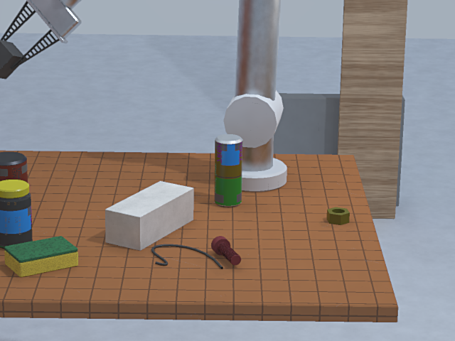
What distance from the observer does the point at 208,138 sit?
5.212 m

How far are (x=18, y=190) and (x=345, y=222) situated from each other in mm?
613

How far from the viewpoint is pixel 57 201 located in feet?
8.465

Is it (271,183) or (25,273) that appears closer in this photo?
(25,273)

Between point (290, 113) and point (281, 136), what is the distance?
0.086 metres

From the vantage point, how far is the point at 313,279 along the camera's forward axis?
2.235 metres

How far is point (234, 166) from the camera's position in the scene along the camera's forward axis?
2533 mm

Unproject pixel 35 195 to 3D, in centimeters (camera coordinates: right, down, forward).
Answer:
(-37.7, 4.8, 261.3)

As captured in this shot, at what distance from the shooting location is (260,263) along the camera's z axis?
7.534ft

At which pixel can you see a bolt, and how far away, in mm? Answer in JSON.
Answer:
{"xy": [225, 250], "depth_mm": 2293}

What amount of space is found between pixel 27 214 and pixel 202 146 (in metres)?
2.794

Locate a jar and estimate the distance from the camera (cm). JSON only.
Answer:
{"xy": [15, 213], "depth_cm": 231.4}

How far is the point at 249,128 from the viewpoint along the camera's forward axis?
2613 millimetres

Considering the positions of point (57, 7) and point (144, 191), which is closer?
point (144, 191)

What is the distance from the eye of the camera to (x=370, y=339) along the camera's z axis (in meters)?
3.523

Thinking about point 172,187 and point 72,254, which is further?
point 172,187

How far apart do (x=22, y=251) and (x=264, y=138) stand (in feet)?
1.943

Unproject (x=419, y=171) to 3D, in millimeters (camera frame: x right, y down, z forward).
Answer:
(699, 4, 4859)

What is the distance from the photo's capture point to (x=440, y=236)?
4240 millimetres
